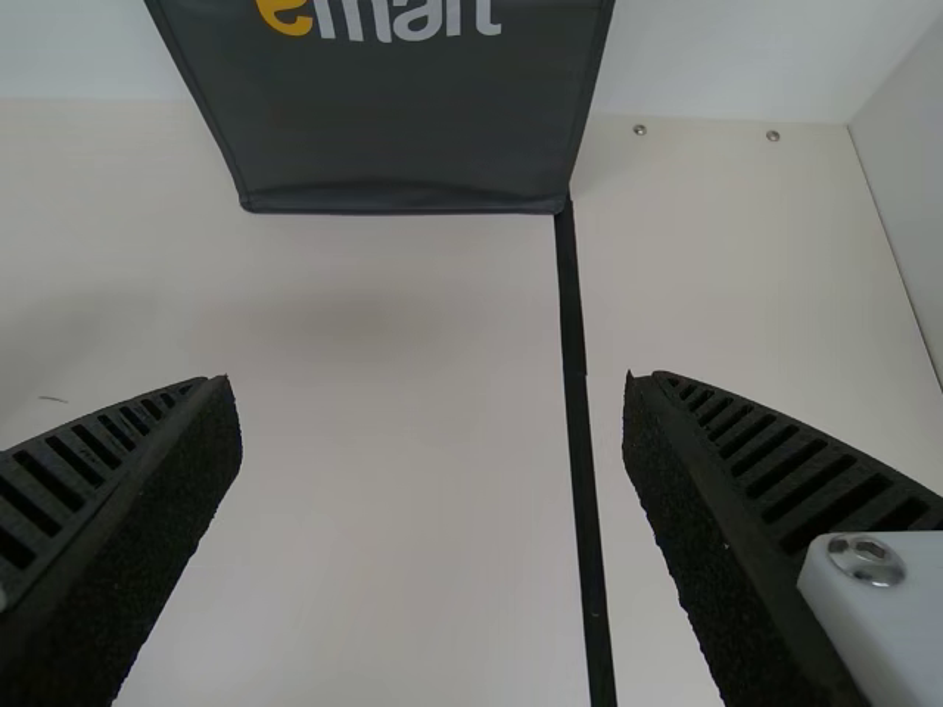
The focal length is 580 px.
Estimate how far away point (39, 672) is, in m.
0.062
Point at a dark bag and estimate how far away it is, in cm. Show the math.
Pixel: (345, 106)
Opposite edges: (199, 106), (588, 106)
Size in the image = 588 - 199 = 389 px
True size ~ 28.9 cm
Depth = focal length * true size / size in the image = 580 * 28.9 / 389 = 43.1 cm
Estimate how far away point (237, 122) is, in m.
0.439
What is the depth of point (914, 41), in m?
0.522
